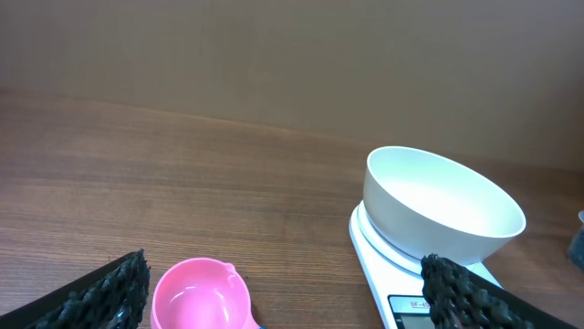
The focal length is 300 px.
left or right for the white bowl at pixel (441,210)
a. right
b. left

a

From the tips of the fingers, how far forward along the approach axis is the pink scoop?
a. 2.5 in
b. 3.8 in

b

gripper pushed 5 in where it points... still short of the white bowl?
a. Yes
b. No

a

Along the approach direction, how far is the white scale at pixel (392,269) past the fingertips?
a. 6.2 in
b. 12.7 in
c. 52.8 in
d. 25.9 in

a

Exercise: find the lateral displacement from the fingertips to the white scale.
a. 4.1 in to the right
b. 4.1 in to the left

a

Q: in the gripper's own frame, how should the end effector translate to align with the pink scoop?
a. 2.9 in to the right, 5.3 in down
b. 2.9 in to the left, 5.3 in up
c. 2.9 in to the left, 5.3 in down
d. 2.9 in to the right, 5.3 in up

c

